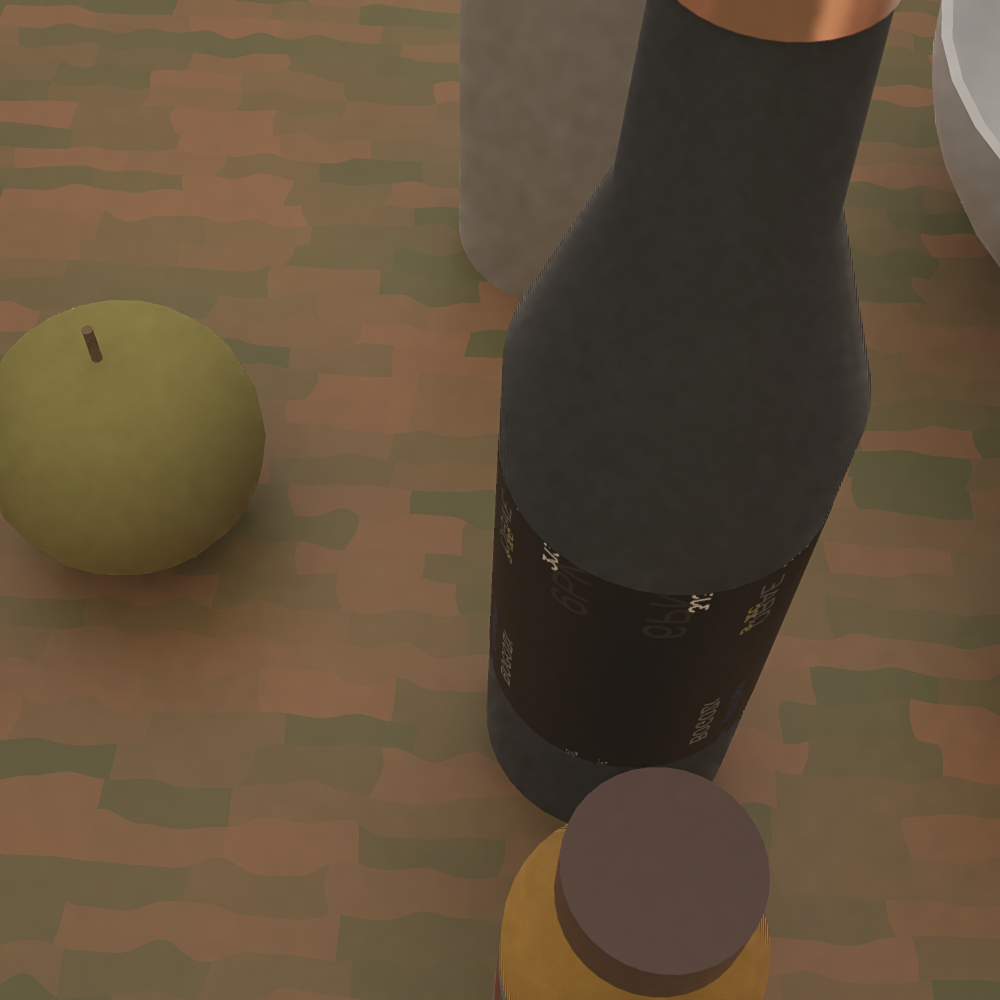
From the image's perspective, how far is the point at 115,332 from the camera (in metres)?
0.320

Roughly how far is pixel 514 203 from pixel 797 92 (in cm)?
22.7

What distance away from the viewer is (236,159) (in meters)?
0.440

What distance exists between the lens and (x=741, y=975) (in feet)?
0.690

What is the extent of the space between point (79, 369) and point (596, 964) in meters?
0.187

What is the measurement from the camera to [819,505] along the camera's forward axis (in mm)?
219

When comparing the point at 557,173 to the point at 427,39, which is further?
the point at 427,39

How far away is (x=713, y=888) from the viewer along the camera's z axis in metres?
0.194

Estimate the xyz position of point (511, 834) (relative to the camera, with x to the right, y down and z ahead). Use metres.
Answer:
(0.003, 0.078, 0.322)

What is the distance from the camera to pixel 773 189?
17.0 centimetres

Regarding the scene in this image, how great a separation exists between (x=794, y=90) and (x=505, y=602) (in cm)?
13.2

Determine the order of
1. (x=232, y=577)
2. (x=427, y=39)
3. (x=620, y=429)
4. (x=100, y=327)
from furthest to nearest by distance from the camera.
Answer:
(x=427, y=39)
(x=232, y=577)
(x=100, y=327)
(x=620, y=429)

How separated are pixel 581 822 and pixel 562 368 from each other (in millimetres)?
66

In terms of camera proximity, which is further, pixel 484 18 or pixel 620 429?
pixel 484 18

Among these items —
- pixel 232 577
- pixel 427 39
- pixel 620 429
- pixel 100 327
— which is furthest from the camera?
pixel 427 39

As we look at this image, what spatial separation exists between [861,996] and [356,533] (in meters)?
0.167

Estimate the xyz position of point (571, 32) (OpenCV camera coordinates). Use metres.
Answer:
(0.017, -0.111, 0.327)

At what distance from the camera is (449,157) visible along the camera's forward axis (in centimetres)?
44.3

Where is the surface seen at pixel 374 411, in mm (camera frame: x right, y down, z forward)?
(-35, -25, 387)

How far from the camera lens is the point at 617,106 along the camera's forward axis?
0.346 meters

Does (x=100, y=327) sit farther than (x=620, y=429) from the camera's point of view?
Yes

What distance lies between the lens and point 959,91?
35.8 cm

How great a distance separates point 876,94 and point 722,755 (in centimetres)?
25.8
